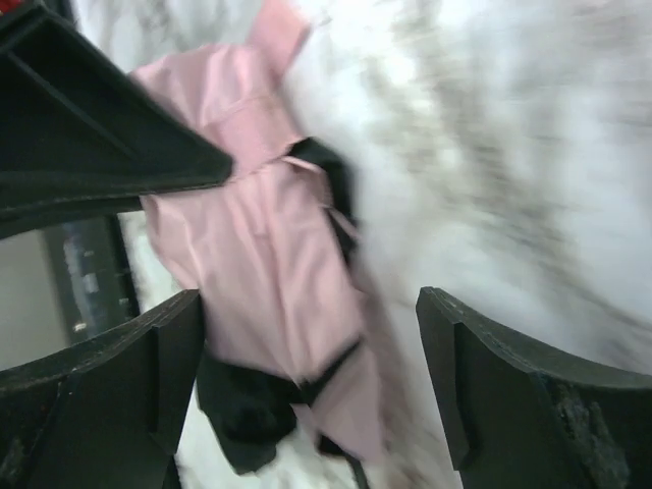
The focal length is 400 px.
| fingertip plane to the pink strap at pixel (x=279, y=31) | 12.4 cm |
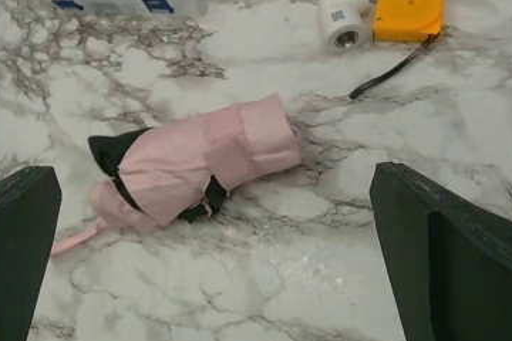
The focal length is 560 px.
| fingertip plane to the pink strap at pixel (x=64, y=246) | 14.6 cm |
